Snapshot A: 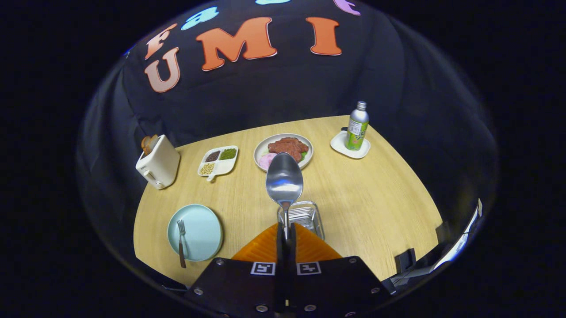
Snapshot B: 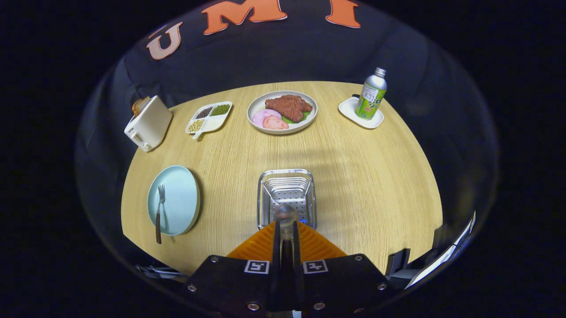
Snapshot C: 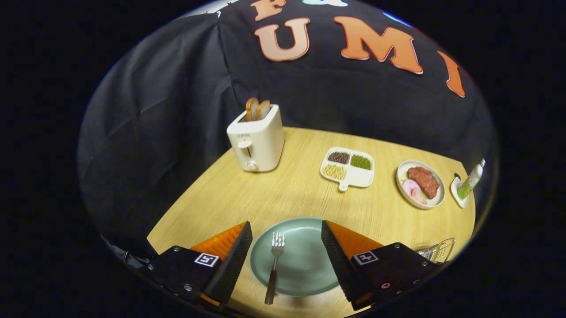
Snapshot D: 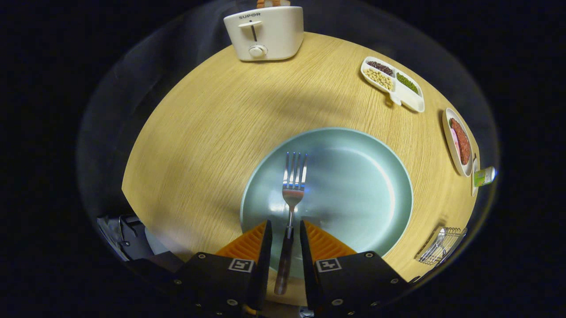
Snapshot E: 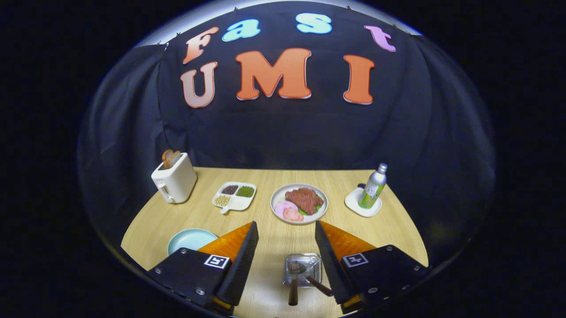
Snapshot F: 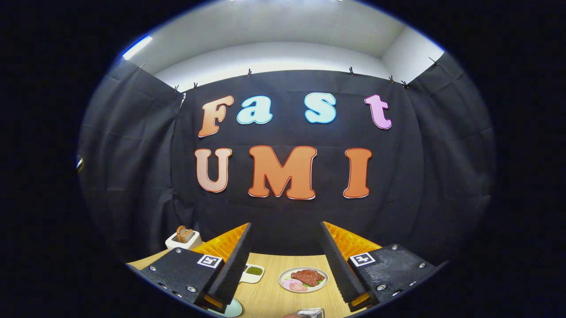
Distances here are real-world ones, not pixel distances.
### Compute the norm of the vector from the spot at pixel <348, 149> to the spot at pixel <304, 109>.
34.1 centimeters

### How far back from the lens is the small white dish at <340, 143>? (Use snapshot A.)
49.1 centimeters

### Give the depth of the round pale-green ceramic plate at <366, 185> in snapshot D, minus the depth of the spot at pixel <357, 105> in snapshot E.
-37.4 centimeters

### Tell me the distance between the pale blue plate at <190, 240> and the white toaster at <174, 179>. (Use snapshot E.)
27.9 centimeters

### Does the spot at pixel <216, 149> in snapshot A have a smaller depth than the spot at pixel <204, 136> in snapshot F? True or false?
true

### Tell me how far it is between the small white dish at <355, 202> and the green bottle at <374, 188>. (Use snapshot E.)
12.4 centimeters

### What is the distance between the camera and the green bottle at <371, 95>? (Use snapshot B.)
26.4 centimeters

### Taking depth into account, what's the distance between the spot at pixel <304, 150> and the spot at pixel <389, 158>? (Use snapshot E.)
47.7 centimeters

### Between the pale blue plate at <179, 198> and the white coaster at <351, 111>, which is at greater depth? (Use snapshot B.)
the white coaster

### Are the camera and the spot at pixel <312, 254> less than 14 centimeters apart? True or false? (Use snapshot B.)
true

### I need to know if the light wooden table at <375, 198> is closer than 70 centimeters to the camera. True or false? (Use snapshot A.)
true

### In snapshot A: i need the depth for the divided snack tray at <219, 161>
52.2 centimeters

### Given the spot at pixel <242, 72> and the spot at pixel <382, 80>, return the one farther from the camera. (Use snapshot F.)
the spot at pixel <242, 72>

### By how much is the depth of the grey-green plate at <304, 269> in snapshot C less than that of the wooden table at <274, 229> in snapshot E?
20.1 centimeters

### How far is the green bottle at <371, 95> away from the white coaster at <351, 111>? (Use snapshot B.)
10.9 centimeters

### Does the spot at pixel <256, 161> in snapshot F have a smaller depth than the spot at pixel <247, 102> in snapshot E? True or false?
false

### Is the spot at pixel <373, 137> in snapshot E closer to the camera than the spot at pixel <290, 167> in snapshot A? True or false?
false

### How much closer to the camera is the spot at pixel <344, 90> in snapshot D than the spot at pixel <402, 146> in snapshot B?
9.3 centimeters

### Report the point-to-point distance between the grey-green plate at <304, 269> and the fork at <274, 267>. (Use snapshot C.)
6.1 centimeters

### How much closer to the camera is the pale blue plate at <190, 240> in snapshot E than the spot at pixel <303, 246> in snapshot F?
36.6 centimeters

